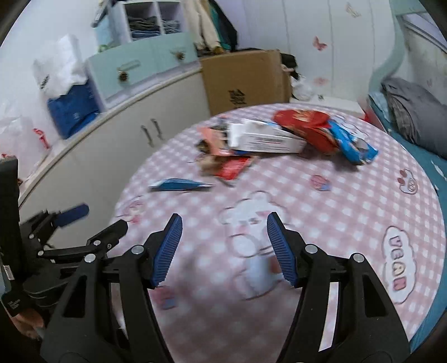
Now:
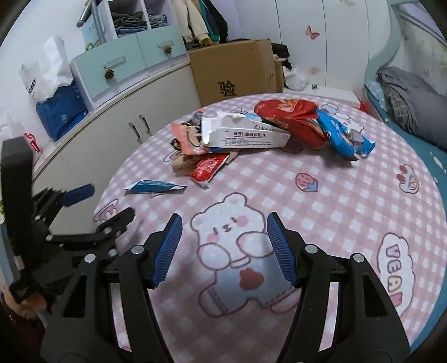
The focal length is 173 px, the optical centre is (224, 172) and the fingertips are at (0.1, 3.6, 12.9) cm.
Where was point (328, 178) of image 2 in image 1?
[339, 179]
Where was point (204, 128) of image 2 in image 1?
[233, 132]
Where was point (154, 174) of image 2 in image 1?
[180, 174]
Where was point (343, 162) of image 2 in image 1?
[351, 167]
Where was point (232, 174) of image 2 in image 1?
[254, 174]
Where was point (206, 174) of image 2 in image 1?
[232, 173]
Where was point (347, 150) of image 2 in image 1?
[355, 156]
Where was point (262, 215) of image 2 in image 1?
[285, 210]
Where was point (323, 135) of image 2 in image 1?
[335, 143]
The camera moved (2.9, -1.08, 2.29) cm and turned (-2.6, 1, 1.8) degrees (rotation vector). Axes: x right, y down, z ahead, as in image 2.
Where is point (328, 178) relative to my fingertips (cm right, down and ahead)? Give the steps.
Same point in image 1: (339, 179)
Lens distortion: large, but it has little effect on this depth
Corrected for the turn = (339, 179) rotated by (2.6, -1, -1.8) degrees = (335, 168)
Disparity in y = 168 - 178 = -10 px
Pixels from centre = 168 - 172 = -4 px
Depth = (focal length * move down - pixels from centre * move ahead) / disparity = (173 * (-1.08) - (-4) * 2.29) / (-10) = (-186.84 - (-9.16)) / (-10) = -177.68 / (-10) = 17.8 cm
Right of the camera ~ 12.3 cm
Down from the camera ~ 0.6 cm
From the fingertips = (right, down, depth) - fingertips = (12.3, 0.6, 17.8) - (0.1, 3.6, 12.9) = (12.2, -3.0, 4.9) cm
Is that point where the fingertips would close? no
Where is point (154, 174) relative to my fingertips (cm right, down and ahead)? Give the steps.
Same point in image 1: (180, 174)
Lens distortion: too large to triangulate
Depth ~ 25.0 cm
Right of the camera ~ -10.7 cm
Down from the camera ~ 0.3 cm
From the fingertips = (right, down, depth) - fingertips = (-10.7, 0.3, 25.0) - (0.1, 3.6, 12.9) = (-10.8, -3.3, 12.1) cm
Is that point where the fingertips would close? no
